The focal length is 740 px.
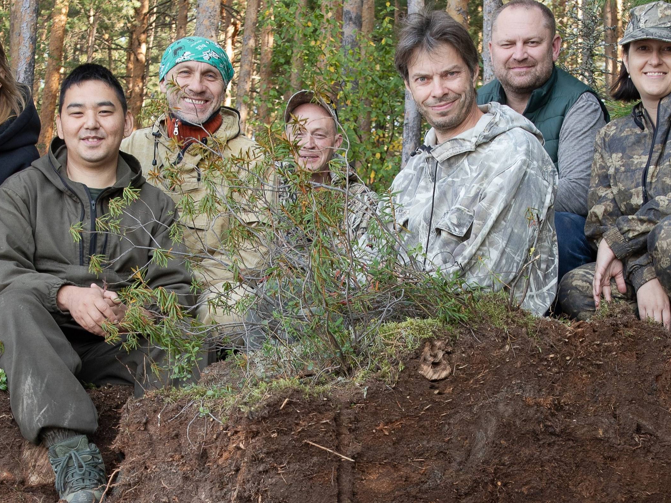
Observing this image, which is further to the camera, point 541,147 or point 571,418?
point 541,147

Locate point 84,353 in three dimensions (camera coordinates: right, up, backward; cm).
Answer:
(-130, -53, -383)

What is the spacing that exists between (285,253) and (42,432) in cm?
137

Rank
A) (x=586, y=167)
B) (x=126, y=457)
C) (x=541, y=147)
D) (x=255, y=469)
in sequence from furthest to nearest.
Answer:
1. (x=586, y=167)
2. (x=541, y=147)
3. (x=126, y=457)
4. (x=255, y=469)

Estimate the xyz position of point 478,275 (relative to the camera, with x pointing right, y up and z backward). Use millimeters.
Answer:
(661, -109, -3402)

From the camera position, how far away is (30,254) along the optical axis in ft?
12.2

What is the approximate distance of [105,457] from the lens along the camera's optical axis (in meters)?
3.54

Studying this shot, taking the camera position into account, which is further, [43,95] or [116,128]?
[43,95]

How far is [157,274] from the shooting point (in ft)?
12.4

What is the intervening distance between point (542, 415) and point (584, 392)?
0.25 meters

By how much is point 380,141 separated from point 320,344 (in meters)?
7.34

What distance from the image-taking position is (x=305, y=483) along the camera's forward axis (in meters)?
2.66

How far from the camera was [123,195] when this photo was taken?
3.45m

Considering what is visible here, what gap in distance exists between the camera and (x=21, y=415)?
3256 millimetres

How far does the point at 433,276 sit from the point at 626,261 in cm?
126

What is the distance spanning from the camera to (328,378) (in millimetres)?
2947

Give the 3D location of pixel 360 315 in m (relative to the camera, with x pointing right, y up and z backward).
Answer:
(0.10, -0.27, -3.07)

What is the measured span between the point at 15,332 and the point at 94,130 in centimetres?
122

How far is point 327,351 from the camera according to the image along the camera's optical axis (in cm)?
298

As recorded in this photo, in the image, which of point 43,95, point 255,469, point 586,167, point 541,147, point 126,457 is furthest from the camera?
point 43,95

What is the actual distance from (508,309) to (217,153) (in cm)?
143

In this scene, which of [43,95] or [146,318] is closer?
[146,318]

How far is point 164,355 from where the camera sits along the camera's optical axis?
3.62 metres
